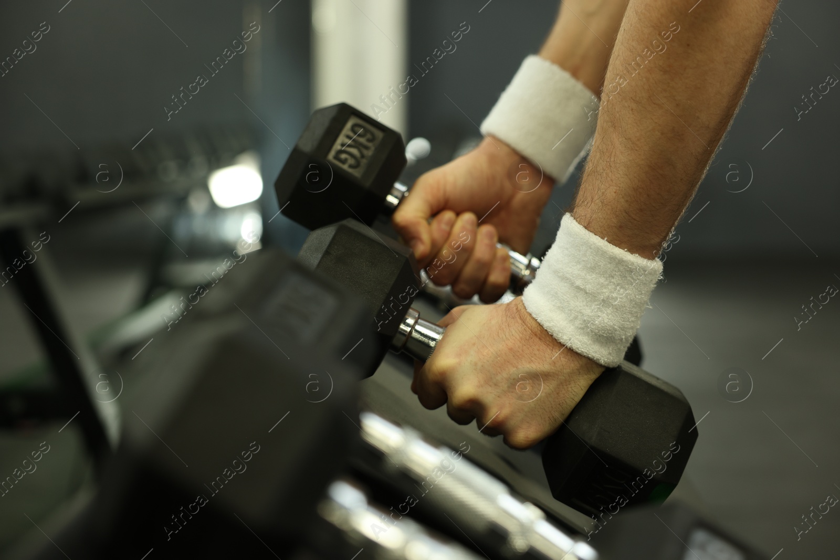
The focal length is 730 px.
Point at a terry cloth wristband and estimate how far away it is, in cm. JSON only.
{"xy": [591, 293], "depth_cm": 41.1}
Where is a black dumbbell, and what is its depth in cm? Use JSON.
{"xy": [597, 431], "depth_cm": 39.6}
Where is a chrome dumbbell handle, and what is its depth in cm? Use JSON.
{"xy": [517, 260], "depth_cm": 58.3}
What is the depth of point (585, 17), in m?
0.589
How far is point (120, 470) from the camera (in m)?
0.254
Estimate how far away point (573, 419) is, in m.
0.412
